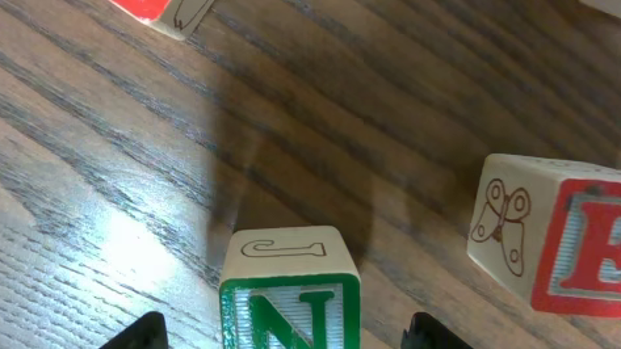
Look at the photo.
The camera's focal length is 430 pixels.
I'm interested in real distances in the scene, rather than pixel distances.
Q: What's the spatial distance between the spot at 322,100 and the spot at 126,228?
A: About 6.2 cm apart.
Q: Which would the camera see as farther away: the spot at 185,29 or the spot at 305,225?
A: I'd go with the spot at 305,225.
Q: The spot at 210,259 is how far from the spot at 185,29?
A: ~6.0 cm
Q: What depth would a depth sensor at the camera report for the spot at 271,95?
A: About 10.8 cm from the camera.
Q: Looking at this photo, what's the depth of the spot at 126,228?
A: 11.2 cm or so.
